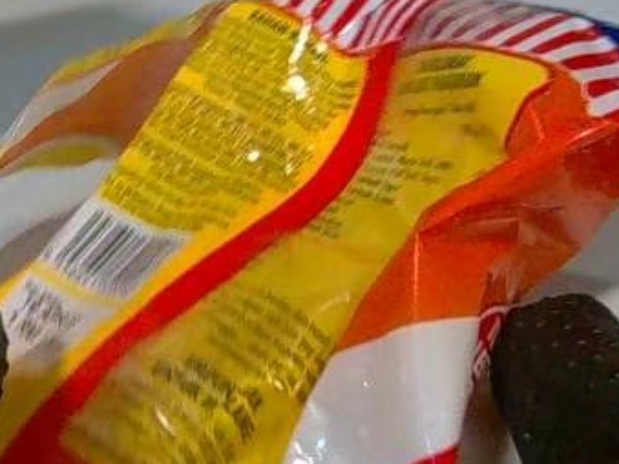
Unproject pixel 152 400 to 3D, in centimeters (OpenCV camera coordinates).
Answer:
(-1.9, 2.1, 8.7)

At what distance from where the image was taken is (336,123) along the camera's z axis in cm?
11.6

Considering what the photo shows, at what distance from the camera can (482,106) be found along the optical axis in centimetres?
10.5

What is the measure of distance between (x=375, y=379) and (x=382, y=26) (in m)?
0.067

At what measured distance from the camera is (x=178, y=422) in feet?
0.278

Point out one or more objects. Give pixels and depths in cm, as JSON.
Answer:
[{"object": "snack wrapper", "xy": [254, 309], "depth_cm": 9.4}]

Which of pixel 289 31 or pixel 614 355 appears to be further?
pixel 289 31

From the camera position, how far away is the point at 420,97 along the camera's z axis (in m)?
0.112

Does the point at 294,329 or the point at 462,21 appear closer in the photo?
the point at 294,329

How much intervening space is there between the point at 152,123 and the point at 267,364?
5.5 cm

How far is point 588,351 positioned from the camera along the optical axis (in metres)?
0.086

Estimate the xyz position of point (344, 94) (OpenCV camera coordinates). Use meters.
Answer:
(0.005, -0.022, 0.120)

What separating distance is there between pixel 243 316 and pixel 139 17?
147 millimetres

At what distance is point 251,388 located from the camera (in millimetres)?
86

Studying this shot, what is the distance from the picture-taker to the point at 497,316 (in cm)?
9.8

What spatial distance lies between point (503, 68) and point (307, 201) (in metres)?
0.033

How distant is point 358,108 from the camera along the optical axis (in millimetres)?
117
